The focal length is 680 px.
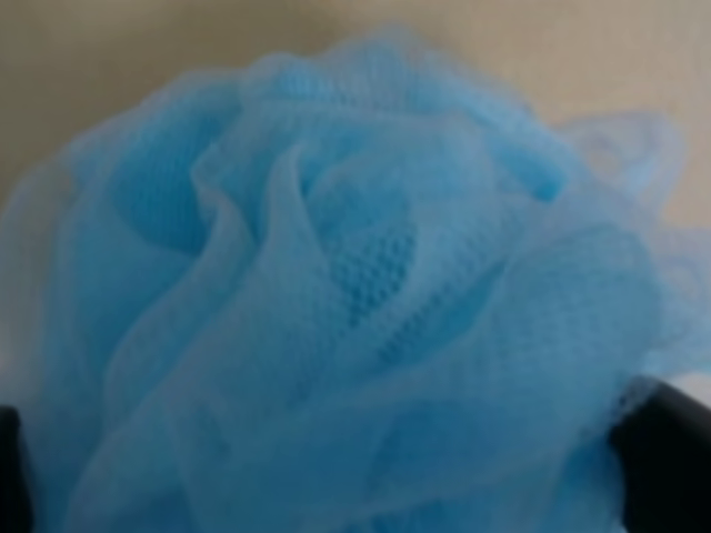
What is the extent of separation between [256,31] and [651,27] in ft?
0.39

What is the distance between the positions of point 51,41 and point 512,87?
0.435ft

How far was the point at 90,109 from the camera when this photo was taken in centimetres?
19.5

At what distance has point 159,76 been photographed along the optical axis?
0.641ft

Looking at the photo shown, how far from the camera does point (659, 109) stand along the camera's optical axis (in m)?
0.21

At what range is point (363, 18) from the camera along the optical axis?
199 millimetres

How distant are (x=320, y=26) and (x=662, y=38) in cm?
10.3

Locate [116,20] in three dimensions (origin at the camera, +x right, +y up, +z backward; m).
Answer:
(-0.069, 0.073, -0.193)

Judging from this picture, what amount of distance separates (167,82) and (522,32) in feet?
0.34

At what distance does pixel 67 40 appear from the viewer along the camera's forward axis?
19.2cm

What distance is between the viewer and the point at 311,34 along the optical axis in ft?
0.65

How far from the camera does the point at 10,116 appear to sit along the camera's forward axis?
19.3 cm

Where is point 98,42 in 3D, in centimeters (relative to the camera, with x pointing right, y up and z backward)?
(-7.4, 6.7, -19.3)

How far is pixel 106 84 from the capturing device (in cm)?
19.4

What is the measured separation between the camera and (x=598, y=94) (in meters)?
0.21

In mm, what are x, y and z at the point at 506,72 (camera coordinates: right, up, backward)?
(43, 62, -205)
